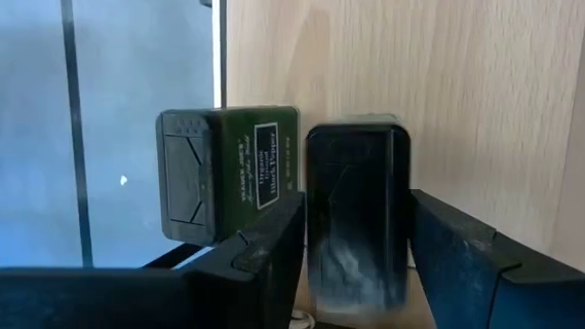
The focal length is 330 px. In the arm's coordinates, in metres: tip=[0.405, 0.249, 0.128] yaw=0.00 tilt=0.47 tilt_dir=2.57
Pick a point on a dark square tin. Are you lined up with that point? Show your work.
Dark square tin: at (357, 200)
Spot straight below the gripper: (358, 204)
Offset right in the image ≈ 0.004 m
Offset up in the image ≈ 0.004 m
Image right, in the arm's axes = (cos(yaw), sin(yaw)) = (cos(0.00), sin(0.00)) = (1.000, 0.000)
Image up, in the arm's axes = (-sin(yaw), cos(yaw)) = (0.000, 1.000)
Move = offset right * image right + offset up * image up = 0.004 * (1.000, 0.000) + 0.004 * (0.000, 1.000) = (0.004, 0.004) m
Goal = tip + move = (0.405, 0.249) + (0.004, 0.004) = (0.409, 0.253) m
Length of the move = sqrt(0.004^2 + 0.004^2) = 0.006 m
Lined up (within 0.02 m)? 0.006 < 0.02, so yes
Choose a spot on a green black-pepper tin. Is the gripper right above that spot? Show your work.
Green black-pepper tin: at (228, 173)
Spot straight below the gripper: (358, 204)
Offset right in the image ≈ -0.059 m
Offset up in the image ≈ 0.005 m
Image right, in the arm's axes = (cos(yaw), sin(yaw)) = (cos(0.00), sin(0.00)) = (1.000, 0.000)
Image up, in the arm's axes = (-sin(yaw), cos(yaw)) = (0.000, 1.000)
Move = offset right * image right + offset up * image up = -0.059 * (1.000, 0.000) + 0.005 * (0.000, 1.000) = (-0.059, 0.005) m
Goal = tip + move = (0.405, 0.249) + (-0.059, 0.005) = (0.346, 0.254) m
Length of the move = sqrt((-0.059)^2 + 0.005^2) = 0.059 m
Lined up (within 0.02 m)? 0.059 >= 0.02, so no
